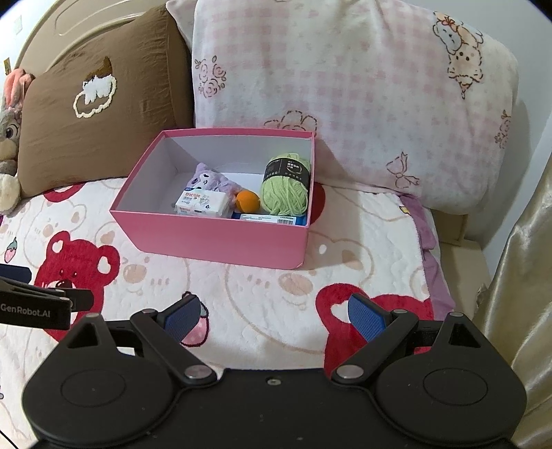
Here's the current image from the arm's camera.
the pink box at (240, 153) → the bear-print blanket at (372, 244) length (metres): 0.280
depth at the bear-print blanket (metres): 0.387
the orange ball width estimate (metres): 0.039
